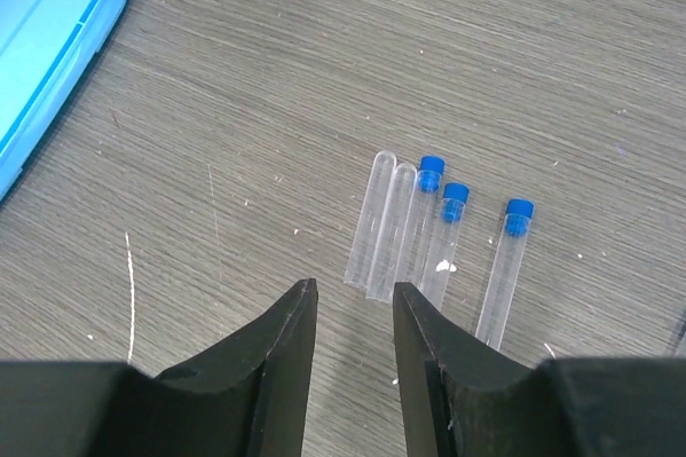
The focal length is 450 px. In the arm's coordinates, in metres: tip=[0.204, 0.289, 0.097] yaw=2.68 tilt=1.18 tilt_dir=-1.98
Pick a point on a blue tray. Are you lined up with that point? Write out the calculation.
Blue tray: at (62, 4)
Going straight down, the gripper lands at: (378, 322)
Gap right in the picture ≈ -0.210 m
Gap up in the picture ≈ 0.212 m
Picture right, in the arm's axes = (cos(yaw), sin(yaw)) = (cos(2.68), sin(2.68)) = (-0.895, 0.445)
Picture up, in the arm's axes = (-sin(yaw), cos(yaw)) = (-0.445, -0.895)
Move = gap right * picture right + gap up * picture up = -0.210 * (-0.895, 0.445) + 0.212 * (-0.445, -0.895) = (0.094, -0.283) m
Goal = tip + move = (0.204, 0.289) + (0.094, -0.283) = (0.298, 0.006) m
Distance to move = sqrt(0.094^2 + (-0.283)^2) = 0.298 m
Lined up (within 0.02 m)? 0.298 >= 0.02, so no
